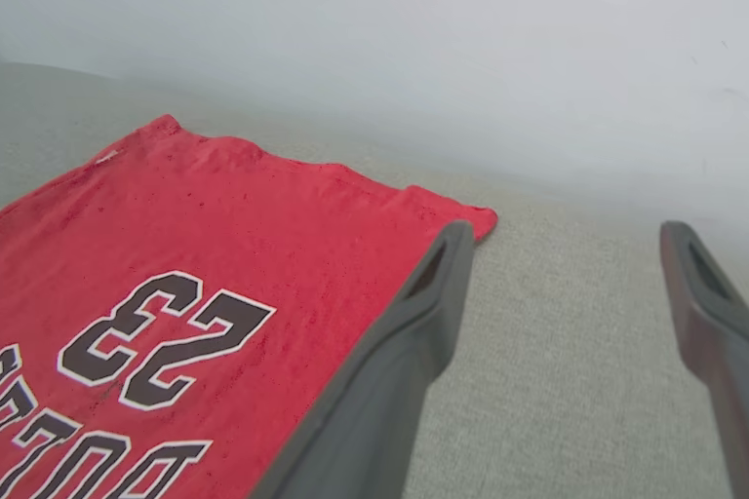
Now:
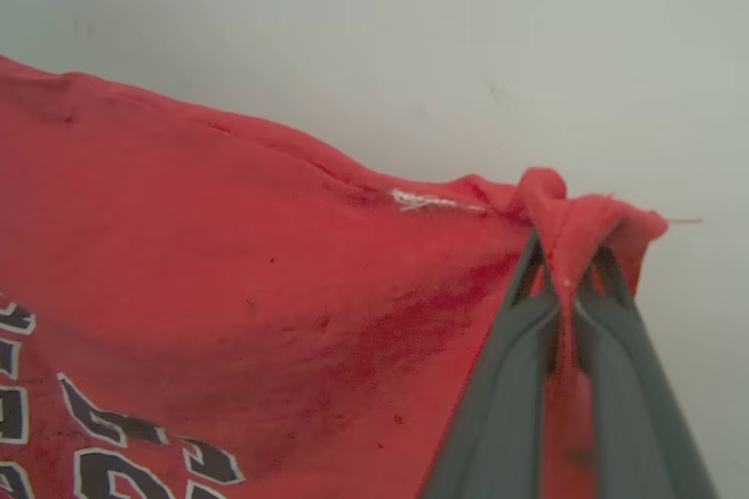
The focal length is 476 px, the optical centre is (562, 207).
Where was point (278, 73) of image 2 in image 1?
out of view
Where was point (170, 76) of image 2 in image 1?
out of view
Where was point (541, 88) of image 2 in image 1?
out of view
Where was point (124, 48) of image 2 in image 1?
out of view
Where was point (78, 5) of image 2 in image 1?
out of view
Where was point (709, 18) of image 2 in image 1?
out of view
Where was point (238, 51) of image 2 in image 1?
out of view
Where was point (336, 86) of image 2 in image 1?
out of view
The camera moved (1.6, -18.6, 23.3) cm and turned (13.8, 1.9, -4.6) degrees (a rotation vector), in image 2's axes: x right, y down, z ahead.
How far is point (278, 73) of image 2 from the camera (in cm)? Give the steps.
Same point in image 1: out of view, so can't triangulate
Estimated depth ≈ 27.0 cm
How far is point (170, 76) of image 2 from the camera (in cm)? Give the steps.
Same point in image 1: out of view, so can't triangulate
Estimated depth ≈ 29.2 cm
